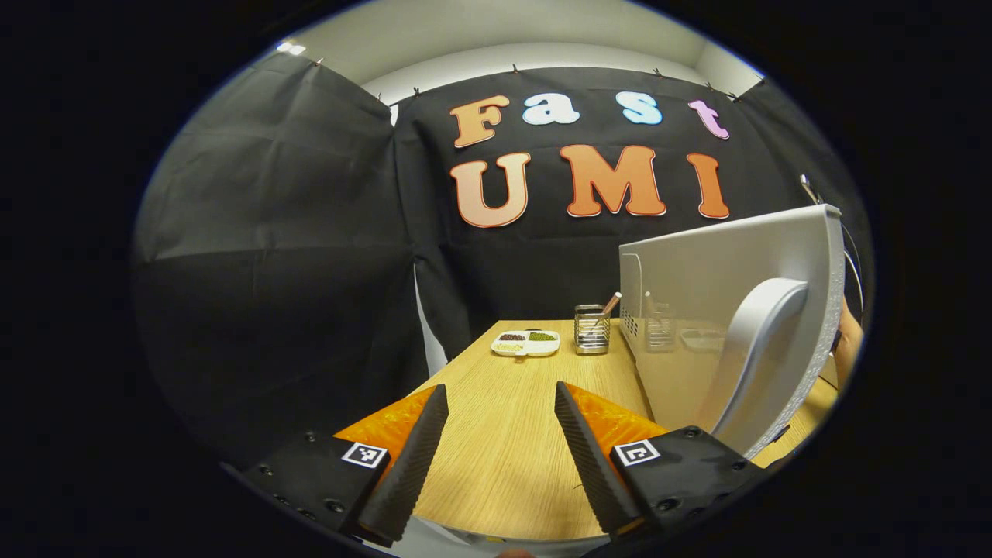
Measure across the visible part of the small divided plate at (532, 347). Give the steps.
Actual size ≈ 16.3 cm
Edge pixels: (492, 343), (559, 343)
Size in the image = 559 − 492 = 67 px
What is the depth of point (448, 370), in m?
0.455
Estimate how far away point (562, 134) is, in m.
0.769
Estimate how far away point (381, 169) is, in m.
0.860
